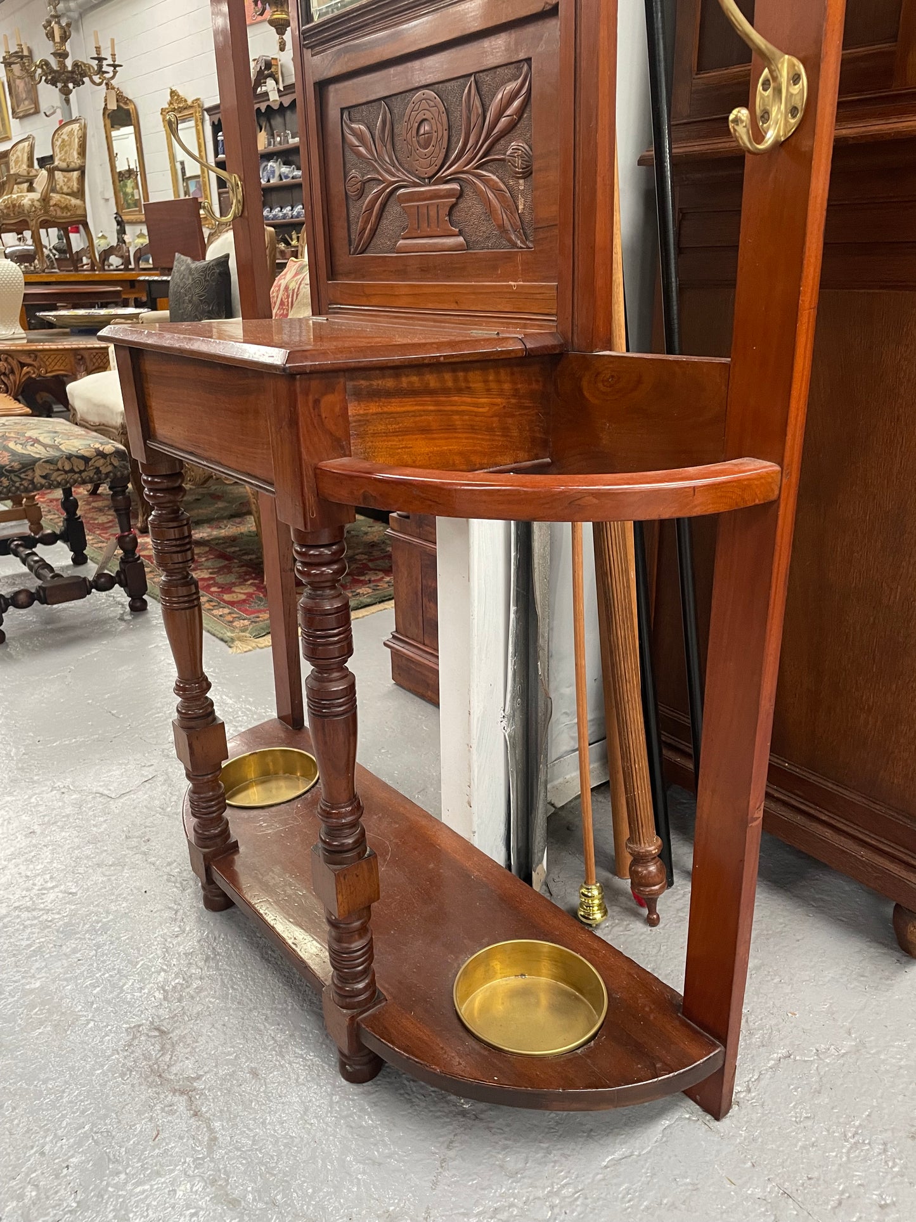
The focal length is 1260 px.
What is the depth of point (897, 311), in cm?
145.8
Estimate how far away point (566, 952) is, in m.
1.464
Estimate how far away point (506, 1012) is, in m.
1.434
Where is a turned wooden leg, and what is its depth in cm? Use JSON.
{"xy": [337, 796], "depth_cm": 130.5}
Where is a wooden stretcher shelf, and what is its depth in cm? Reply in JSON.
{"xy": [437, 945], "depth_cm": 150.0}
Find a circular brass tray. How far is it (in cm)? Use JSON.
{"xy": [530, 999], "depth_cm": 145.3}
